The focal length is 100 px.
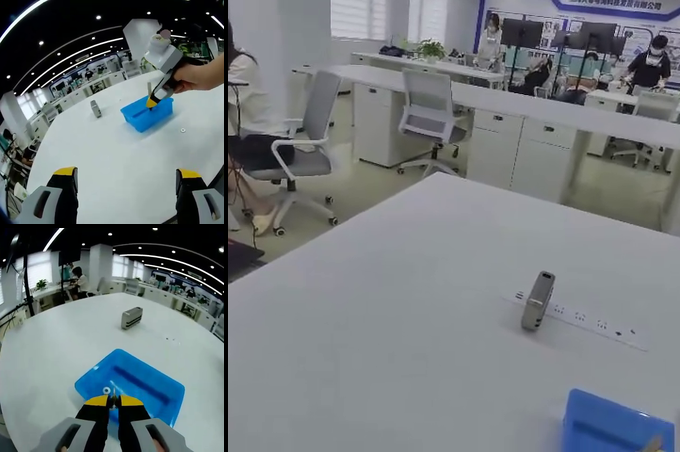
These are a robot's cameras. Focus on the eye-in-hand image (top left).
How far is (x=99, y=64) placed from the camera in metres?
4.95

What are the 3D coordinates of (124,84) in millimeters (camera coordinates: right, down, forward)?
(120, -269, 938)

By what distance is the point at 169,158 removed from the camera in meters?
0.18

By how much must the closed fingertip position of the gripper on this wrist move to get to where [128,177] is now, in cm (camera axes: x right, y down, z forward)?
(1.1, 8.0, 7.8)

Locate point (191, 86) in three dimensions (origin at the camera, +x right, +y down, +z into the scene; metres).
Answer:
(0.182, -0.067, 0.172)

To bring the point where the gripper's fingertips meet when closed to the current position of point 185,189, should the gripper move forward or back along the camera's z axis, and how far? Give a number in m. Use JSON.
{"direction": "back", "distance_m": 0.064}

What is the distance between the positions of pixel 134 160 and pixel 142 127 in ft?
0.35

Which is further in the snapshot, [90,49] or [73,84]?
[73,84]

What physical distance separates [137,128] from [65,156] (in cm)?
30.7

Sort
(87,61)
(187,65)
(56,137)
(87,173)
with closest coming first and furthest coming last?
(187,65)
(87,173)
(56,137)
(87,61)

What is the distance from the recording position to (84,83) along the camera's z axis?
17.042ft

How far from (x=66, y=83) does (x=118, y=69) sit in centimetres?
335.3

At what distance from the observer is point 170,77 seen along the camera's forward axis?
0.553 ft

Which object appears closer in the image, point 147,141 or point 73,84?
point 147,141

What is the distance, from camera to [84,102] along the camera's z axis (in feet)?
3.07

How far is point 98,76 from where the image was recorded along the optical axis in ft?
15.35

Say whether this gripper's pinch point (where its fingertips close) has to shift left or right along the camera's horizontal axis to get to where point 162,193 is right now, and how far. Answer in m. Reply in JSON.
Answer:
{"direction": "right", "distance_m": 0.068}

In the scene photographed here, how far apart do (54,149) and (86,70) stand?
5.34 meters

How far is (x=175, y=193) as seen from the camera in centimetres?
10.7

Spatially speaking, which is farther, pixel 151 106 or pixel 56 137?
pixel 56 137

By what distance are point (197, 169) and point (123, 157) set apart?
193 mm

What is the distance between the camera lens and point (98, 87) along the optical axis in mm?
5184

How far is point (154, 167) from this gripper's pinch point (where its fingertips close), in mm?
115

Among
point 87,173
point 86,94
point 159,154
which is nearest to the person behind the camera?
point 159,154

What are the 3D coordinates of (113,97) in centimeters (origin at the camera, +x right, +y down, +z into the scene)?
(0.7, -10.9, 72.7)

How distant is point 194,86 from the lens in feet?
0.52

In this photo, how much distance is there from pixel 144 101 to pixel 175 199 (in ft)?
1.18
